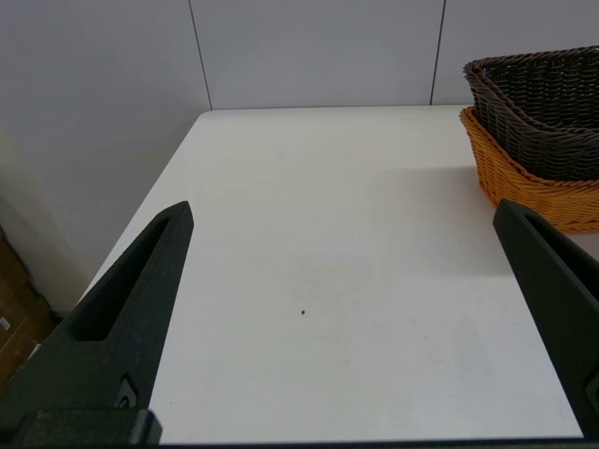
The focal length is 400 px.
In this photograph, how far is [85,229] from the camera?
0.886 metres

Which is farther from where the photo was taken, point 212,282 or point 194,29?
point 194,29

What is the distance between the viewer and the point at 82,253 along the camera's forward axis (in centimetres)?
93.4

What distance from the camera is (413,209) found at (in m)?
0.478

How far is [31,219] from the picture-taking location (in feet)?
2.855

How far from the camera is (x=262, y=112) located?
2.313 ft

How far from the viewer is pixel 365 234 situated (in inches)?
17.59

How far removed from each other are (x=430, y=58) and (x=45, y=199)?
2.578 feet

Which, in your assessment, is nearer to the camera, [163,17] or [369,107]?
[163,17]

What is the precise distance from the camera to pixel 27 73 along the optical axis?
26.62 inches

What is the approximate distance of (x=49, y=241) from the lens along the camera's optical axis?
0.912m

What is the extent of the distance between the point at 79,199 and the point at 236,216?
0.514m

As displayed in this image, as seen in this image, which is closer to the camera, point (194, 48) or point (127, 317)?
point (127, 317)

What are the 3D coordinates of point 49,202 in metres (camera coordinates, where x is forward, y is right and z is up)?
(0.839, -0.506, 0.045)

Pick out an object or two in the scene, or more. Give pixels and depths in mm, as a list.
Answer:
- dark basket [594, 106]: 498 mm

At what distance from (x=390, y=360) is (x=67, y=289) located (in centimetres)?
94.6

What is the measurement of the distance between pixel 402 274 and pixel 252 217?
18.7 cm

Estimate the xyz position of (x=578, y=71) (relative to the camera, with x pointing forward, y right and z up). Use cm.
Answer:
(47.8, 34.5, 18.9)
